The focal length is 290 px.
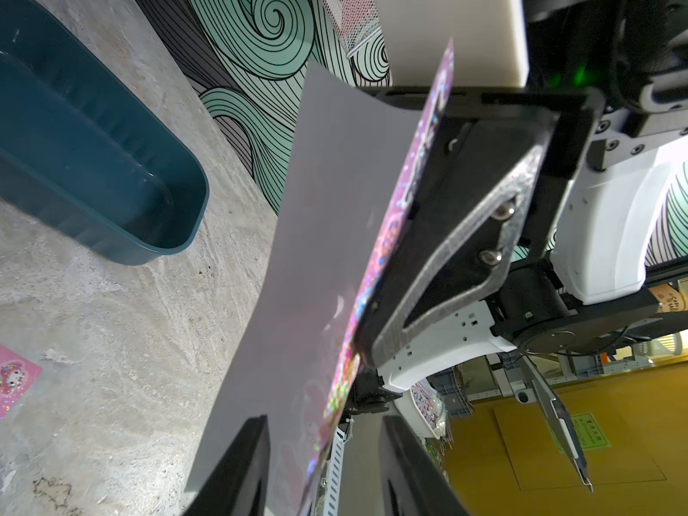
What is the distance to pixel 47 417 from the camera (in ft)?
0.687

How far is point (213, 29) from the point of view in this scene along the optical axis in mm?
547

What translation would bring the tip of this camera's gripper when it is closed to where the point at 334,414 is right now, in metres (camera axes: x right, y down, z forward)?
(0.003, -0.003, 0.002)

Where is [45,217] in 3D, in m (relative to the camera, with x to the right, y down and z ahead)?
(-0.266, -0.034, 0.240)

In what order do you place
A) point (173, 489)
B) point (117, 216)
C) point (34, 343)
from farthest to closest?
point (117, 216), point (173, 489), point (34, 343)

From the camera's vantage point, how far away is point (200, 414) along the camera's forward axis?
32.2 cm

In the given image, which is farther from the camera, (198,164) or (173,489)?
(198,164)

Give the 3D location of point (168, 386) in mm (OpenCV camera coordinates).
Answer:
(-193, 132, 302)

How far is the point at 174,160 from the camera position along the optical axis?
364mm

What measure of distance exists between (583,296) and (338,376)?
13.08 inches

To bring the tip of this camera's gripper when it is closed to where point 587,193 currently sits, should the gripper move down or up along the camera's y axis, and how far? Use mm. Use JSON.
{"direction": "up", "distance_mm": 98}

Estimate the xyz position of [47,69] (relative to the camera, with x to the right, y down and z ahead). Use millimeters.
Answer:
(-309, -184, 283)

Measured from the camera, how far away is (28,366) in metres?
0.209

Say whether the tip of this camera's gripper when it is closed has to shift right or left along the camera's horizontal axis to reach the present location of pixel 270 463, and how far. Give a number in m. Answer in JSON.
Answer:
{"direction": "left", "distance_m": 0.018}

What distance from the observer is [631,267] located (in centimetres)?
28.1

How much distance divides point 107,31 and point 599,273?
0.678 m

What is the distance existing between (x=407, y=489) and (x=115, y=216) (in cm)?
37.7

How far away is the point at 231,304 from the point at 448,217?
15.75 inches

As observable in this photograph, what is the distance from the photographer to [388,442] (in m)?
0.083

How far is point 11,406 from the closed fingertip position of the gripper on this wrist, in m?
0.261

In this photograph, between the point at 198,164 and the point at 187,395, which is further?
the point at 198,164

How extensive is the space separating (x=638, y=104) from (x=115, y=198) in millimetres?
442

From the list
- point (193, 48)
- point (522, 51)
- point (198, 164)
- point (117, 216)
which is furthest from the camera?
point (193, 48)

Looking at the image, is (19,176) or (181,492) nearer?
(19,176)

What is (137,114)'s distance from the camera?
0.326m

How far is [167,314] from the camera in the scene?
1.083 feet

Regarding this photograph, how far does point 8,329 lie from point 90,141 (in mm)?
210
